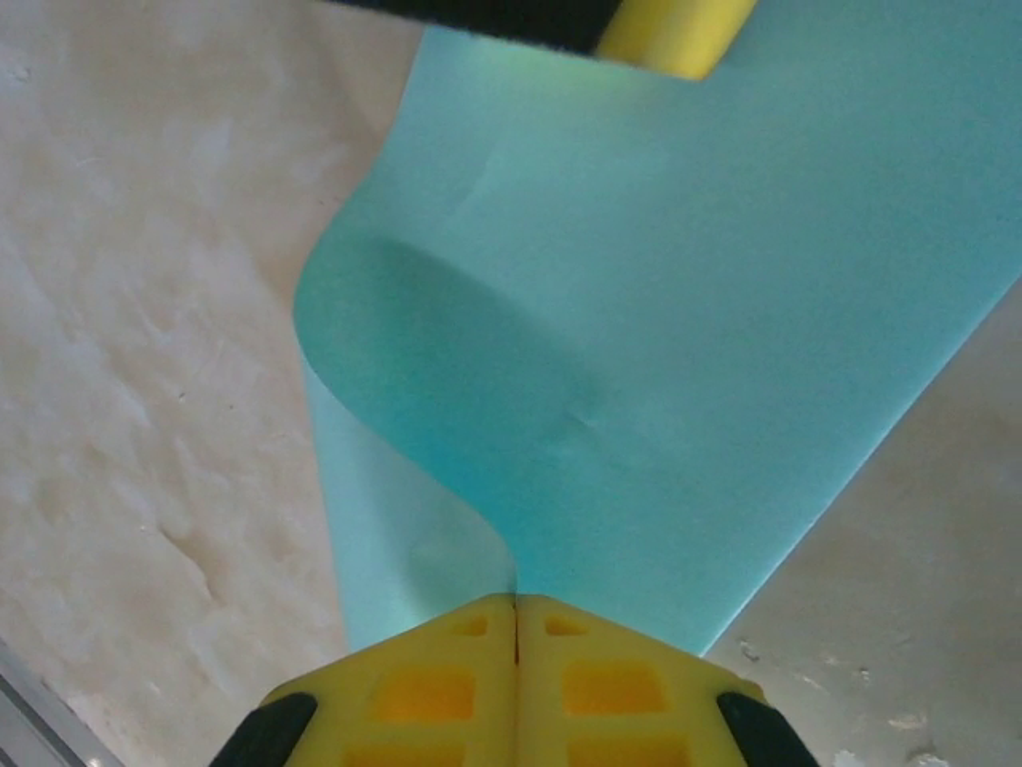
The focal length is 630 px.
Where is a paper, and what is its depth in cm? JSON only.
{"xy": [618, 312], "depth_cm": 10.5}
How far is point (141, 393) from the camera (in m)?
0.16
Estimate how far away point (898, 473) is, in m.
0.09
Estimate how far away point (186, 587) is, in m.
0.16
